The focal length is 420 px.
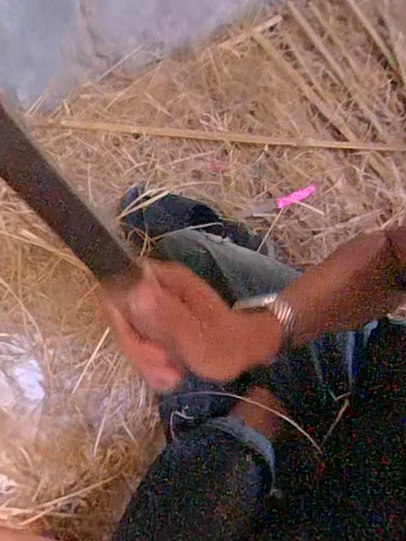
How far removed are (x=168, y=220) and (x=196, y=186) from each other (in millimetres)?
102

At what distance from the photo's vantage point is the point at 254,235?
79.4 centimetres

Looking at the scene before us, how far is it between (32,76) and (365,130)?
679 millimetres

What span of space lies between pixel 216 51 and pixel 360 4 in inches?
15.49

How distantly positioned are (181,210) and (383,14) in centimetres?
78.3

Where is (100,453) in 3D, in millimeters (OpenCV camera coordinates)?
(-155, 276, 641)

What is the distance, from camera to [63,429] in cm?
65.8

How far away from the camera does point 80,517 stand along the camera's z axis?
597 millimetres

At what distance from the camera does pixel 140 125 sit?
883 millimetres

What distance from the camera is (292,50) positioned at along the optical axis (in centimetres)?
101.4

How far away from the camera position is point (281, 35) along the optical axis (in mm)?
1038

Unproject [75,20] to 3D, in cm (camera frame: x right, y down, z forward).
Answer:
(-24.0, -47.1, 80.1)

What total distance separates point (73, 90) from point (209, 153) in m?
0.31

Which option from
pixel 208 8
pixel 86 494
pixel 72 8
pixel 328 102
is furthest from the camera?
pixel 208 8

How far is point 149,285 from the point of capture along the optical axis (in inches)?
11.18

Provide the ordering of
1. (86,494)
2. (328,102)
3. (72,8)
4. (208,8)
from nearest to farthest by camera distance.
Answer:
1. (86,494)
2. (72,8)
3. (328,102)
4. (208,8)

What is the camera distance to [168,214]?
2.514ft

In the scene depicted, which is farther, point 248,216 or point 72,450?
point 248,216

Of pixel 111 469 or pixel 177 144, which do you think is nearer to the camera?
pixel 111 469

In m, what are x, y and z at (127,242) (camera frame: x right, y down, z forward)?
(-0.133, -0.050, 0.754)

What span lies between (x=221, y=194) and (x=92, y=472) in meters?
0.53

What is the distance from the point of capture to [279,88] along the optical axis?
92.5 centimetres

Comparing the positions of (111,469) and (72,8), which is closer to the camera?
(111,469)
